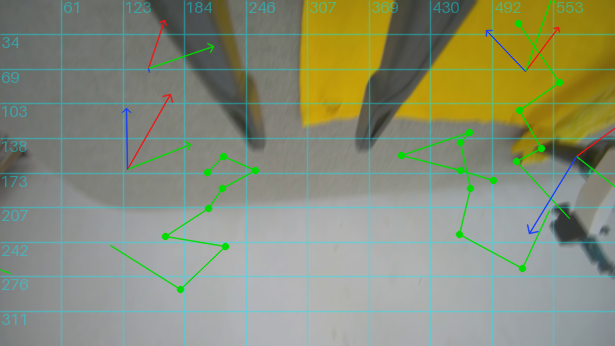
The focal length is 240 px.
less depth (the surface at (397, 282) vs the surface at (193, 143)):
surface at (193, 143)
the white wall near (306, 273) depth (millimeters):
467
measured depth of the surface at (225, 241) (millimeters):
507
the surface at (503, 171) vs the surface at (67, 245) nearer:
surface at (503, 171)
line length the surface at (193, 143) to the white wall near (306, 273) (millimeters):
326
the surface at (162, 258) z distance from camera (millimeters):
483
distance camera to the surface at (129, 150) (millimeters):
286
